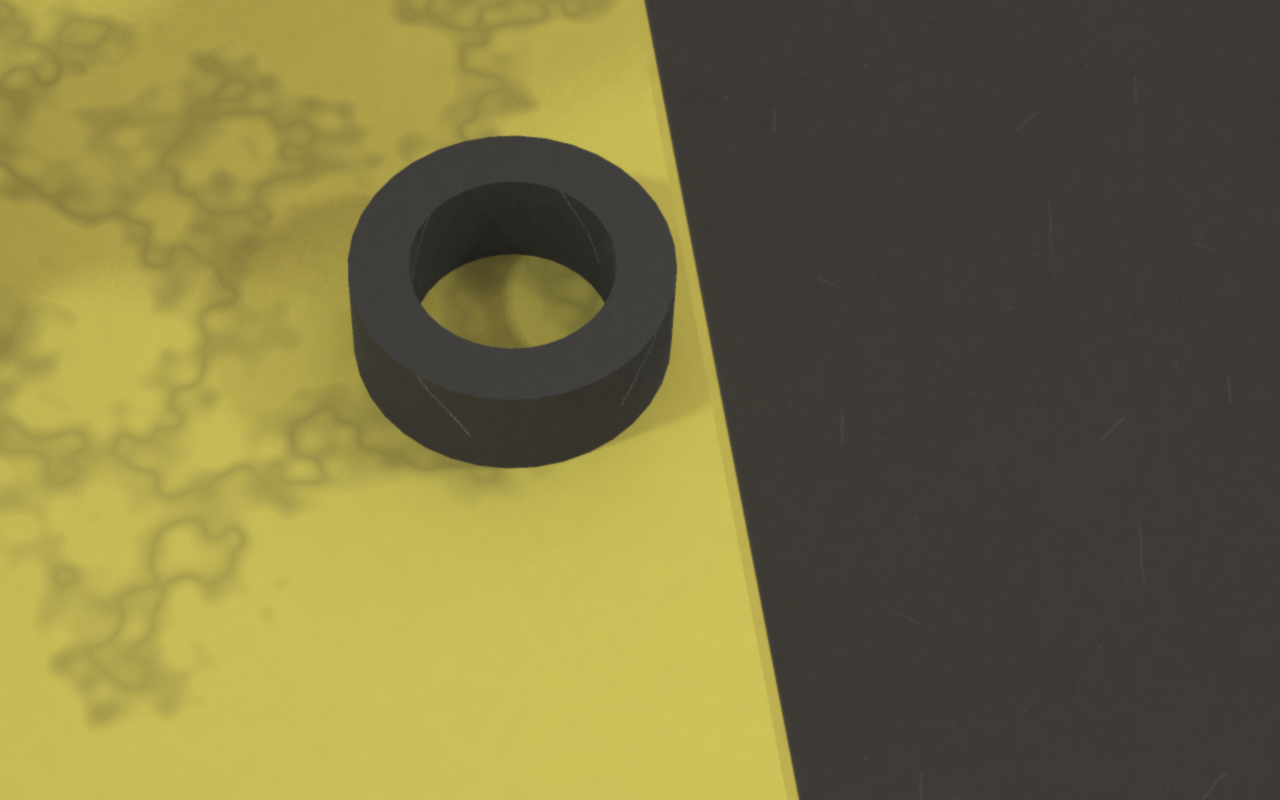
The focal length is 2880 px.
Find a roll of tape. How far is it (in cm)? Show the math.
Pixel: (512, 217)
Endpoints: (512, 136), (512, 467)
Apparent size = 467 - 136 = 331 px
Physical size ≈ 5.4 cm
Depth = focal length * physical size / apparent size = 2880 * 5.4 / 331 = 47.0 cm
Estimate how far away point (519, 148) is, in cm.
45.5
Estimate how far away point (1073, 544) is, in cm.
119.6
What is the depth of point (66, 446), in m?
0.444
